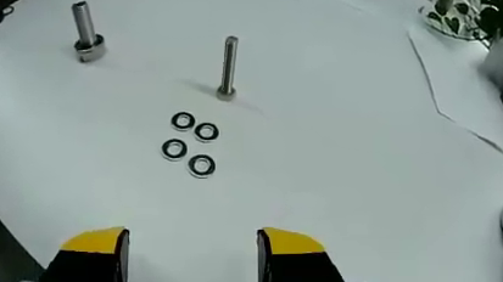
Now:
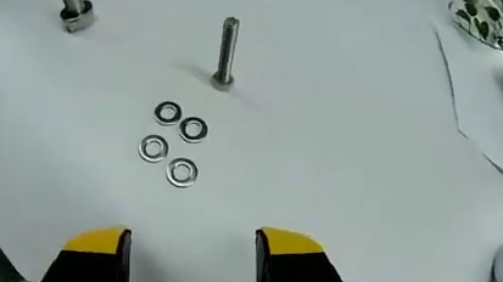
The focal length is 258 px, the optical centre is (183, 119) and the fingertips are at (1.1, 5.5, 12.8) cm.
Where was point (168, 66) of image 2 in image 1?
[175, 82]
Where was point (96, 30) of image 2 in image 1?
[108, 60]
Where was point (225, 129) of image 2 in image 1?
[235, 132]
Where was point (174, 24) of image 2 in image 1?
[178, 51]
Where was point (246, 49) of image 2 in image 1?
[244, 67]
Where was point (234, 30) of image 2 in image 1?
[234, 47]
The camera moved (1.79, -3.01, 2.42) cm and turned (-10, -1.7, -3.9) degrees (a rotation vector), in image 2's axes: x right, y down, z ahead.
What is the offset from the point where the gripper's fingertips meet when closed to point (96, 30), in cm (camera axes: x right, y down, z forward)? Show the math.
Same point in image 1: (108, 60)
Lens distortion: too large to triangulate
Estimated depth ≈ 23.9 cm
Right of the camera ≈ -8.8 cm
Down from the camera ≈ -8.9 cm
Offset = (right, down, depth) − fingertips = (-8.8, -8.9, 23.9) − (1.1, 5.5, 12.8) = (-9.9, -14.4, 11.1) cm
Between the fingers? no
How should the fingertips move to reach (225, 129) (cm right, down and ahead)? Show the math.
Same point in image 1: (235, 132)
Lens distortion: small
With the camera's turn undone = (235, 132) rotated by (10, 1.7, 3.9) degrees = (244, 91)
Parallax in y = 91 − 129 = -38 px
Pixels from centre = 91 − 119 = -28 px
Depth = (focal length × move down − pixels from centre × move ahead) / parallax = (258 × (-3.01) − (-28) × 2.42) / (-38) = (-776.58 − (-67.76)) / (-38) = -708.82 / (-38) = 18.7 cm
Right of the camera = (x − centre x) × depth / focal length = (225 − 183) × 18.7 / 258 = 3.0 cm
Down from the camera = (y − centre y) × depth / focal length = (129 − 119) × 18.7 / 258 = 0.7 cm
Offset = (right, down, depth) − fingertips = (3.0, 0.7, 18.7) − (1.1, 5.5, 12.8) = (1.9, -4.8, 5.9) cm
Between the fingers? no
